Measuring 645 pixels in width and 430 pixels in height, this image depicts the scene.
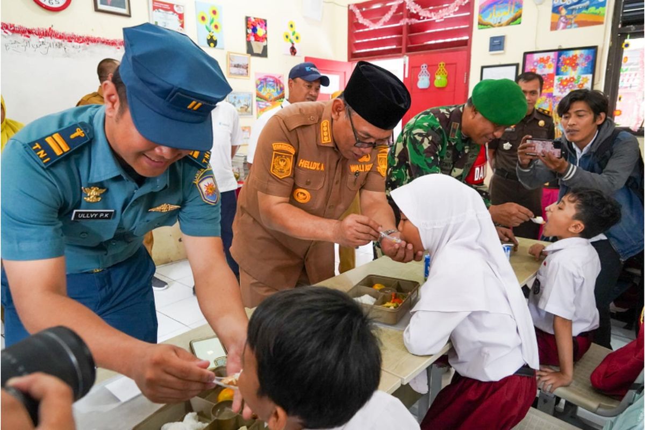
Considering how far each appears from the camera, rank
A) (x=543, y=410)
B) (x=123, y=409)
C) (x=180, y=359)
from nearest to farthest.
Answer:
(x=180, y=359) < (x=123, y=409) < (x=543, y=410)

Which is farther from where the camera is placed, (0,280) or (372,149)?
(372,149)

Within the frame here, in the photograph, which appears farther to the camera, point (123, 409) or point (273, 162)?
point (273, 162)

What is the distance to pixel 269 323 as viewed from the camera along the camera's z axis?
3.01 ft

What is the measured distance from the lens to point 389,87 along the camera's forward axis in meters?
1.71

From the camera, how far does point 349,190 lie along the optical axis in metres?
2.12

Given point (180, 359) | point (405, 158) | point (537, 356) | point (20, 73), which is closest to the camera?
point (180, 359)

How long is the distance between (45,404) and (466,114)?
2289 mm

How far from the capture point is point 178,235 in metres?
4.61

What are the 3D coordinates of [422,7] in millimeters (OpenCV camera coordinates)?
(1277, -2661, 5512)

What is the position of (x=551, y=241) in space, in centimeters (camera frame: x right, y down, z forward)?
(169, 19, 318)

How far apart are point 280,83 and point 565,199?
3888 millimetres

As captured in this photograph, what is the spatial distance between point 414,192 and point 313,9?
4690 millimetres

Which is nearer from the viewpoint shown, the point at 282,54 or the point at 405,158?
the point at 405,158

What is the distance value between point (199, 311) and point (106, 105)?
263 cm

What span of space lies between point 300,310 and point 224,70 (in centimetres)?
432

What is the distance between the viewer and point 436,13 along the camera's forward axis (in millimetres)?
5379

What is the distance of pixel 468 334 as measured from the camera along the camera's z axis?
1512 millimetres

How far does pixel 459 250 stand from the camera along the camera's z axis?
1.61 m

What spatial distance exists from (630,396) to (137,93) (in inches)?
74.0

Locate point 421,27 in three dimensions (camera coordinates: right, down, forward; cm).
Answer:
(131, -247, 568)

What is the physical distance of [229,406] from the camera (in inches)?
43.4

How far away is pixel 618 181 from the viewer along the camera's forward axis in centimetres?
247
